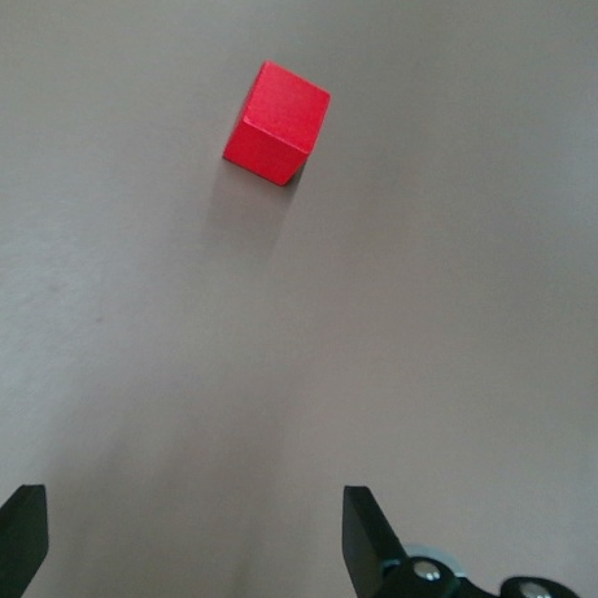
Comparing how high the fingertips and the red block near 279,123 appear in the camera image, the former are lower.
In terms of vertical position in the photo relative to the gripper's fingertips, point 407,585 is further down.
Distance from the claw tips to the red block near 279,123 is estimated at 22.9 centimetres.
